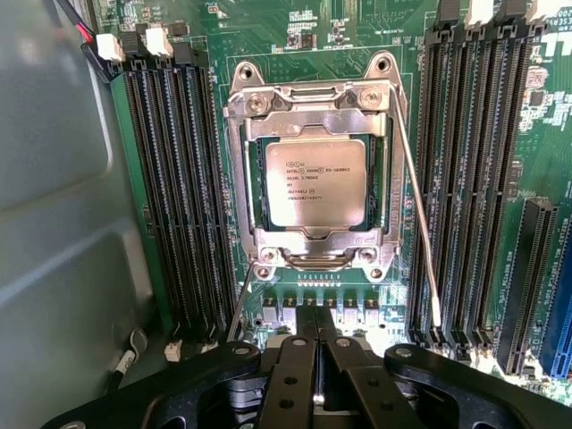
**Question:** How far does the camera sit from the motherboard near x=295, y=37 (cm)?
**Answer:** 14.3 centimetres

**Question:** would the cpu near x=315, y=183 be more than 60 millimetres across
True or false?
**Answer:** false

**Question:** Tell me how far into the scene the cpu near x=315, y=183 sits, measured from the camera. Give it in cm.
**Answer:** 15.5 centimetres

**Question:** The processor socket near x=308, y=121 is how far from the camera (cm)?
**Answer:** 14.7 centimetres

